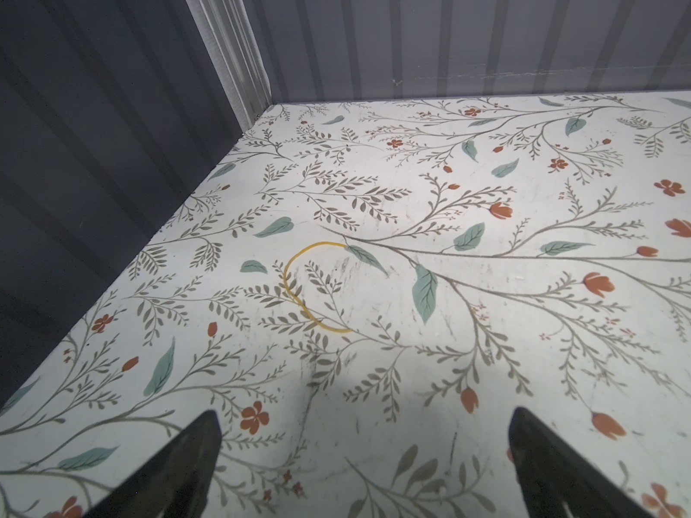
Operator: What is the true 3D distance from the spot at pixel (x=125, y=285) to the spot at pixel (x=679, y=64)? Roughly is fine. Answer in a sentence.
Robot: It's about 22 inches.
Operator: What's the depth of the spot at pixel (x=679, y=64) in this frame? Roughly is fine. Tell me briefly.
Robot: About 11 inches from the camera.
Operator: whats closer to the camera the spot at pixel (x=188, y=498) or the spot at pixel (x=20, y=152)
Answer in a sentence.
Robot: That would be the spot at pixel (x=188, y=498).
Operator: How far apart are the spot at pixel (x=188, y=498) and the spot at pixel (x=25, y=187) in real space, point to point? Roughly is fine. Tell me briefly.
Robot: approx 10 inches
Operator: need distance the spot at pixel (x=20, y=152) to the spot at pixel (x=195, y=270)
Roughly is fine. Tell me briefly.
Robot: roughly 6 inches
